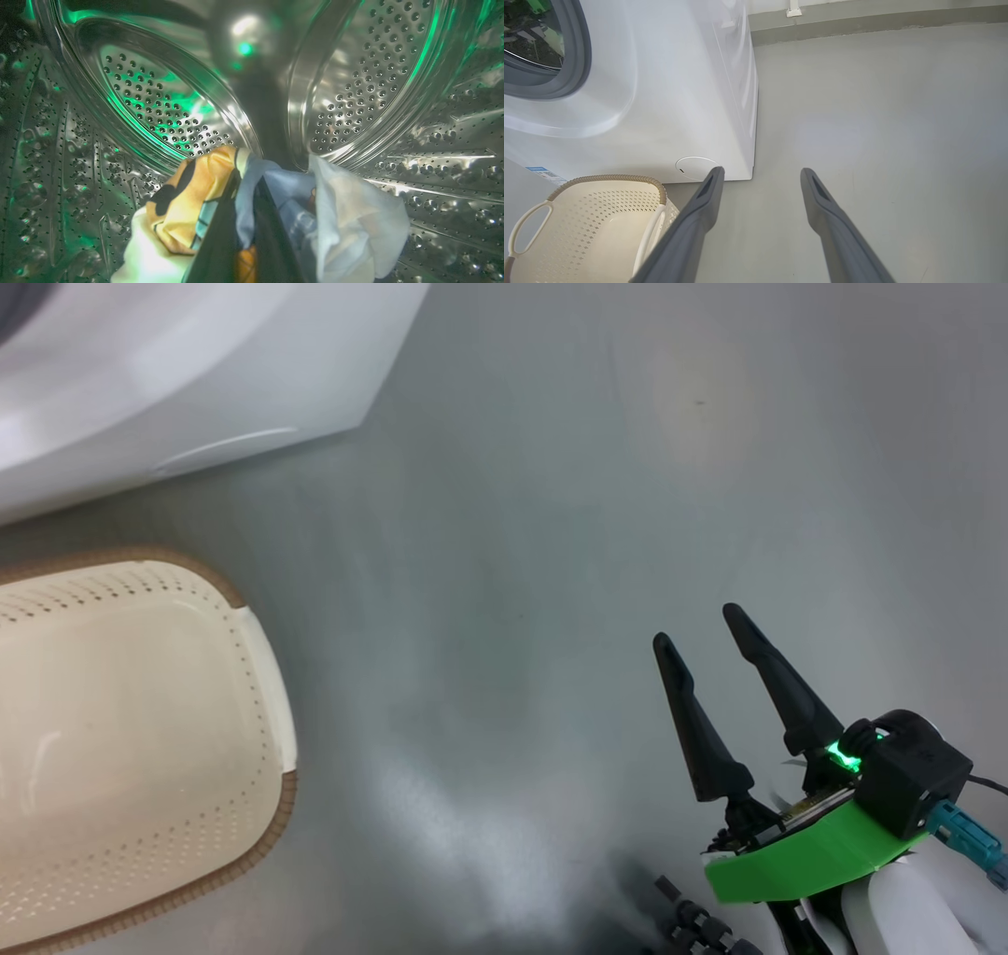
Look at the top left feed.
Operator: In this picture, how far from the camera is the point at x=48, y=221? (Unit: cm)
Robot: Roughly 19.7 cm from the viewpoint.
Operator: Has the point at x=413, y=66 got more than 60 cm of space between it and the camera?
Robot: No
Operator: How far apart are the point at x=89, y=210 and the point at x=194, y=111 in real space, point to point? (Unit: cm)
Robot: Approximately 19.7 cm.
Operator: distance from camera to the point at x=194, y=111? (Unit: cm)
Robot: Close to 32.8 cm.
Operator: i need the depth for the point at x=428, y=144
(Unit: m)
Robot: About 0.248 m.
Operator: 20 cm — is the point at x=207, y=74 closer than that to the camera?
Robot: No
